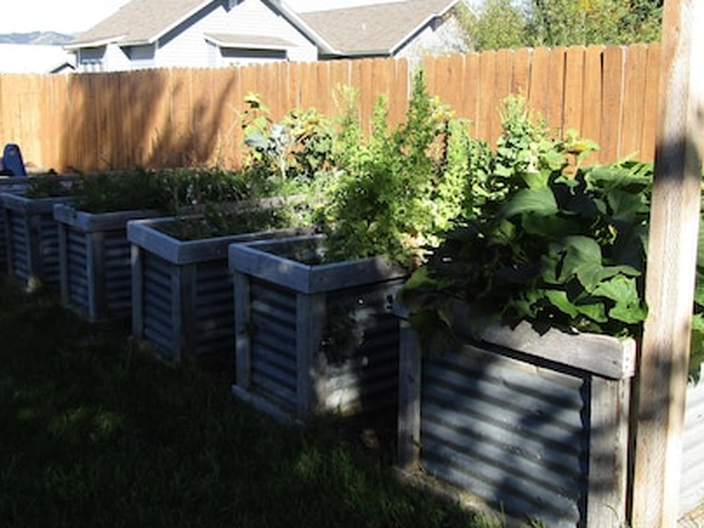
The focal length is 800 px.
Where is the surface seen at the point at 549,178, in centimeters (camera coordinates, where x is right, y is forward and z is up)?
(72, 289, 31)

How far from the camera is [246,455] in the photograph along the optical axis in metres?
3.26

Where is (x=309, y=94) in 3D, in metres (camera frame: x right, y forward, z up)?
(-0.41, 7.53, 1.61)

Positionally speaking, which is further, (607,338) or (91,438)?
(91,438)

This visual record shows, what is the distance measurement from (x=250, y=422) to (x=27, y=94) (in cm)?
1003

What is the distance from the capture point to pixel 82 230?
16.8 ft

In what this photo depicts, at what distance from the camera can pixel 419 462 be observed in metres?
3.05

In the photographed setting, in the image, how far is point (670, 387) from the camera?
7.29 feet

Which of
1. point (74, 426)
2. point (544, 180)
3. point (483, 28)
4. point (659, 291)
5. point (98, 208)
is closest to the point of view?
point (659, 291)

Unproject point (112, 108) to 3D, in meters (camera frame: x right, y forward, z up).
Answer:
(-3.17, 10.57, 2.06)

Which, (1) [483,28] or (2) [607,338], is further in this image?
(1) [483,28]

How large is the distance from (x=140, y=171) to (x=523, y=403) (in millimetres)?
3705

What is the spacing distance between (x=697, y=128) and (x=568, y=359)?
0.78 metres

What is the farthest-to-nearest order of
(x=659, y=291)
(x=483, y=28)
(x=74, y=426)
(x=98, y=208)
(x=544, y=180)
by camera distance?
1. (x=483, y=28)
2. (x=98, y=208)
3. (x=74, y=426)
4. (x=544, y=180)
5. (x=659, y=291)

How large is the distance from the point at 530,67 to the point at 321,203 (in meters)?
1.82

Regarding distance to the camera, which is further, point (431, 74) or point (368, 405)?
point (431, 74)

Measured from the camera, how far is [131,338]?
4.68 metres

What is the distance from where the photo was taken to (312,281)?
3.40 meters

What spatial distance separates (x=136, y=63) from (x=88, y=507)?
23.6 metres

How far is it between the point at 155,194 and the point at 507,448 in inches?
135

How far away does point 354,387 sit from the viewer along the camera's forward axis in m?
3.66

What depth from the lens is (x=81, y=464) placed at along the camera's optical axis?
315cm

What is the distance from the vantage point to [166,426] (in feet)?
11.5
